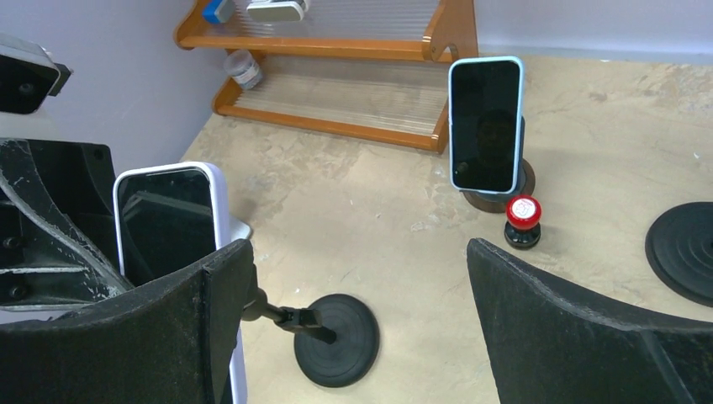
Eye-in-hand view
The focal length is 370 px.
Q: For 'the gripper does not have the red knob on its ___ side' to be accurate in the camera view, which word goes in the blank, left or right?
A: Left
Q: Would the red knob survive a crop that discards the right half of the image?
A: No
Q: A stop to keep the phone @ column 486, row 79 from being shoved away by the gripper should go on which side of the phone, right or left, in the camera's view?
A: Right
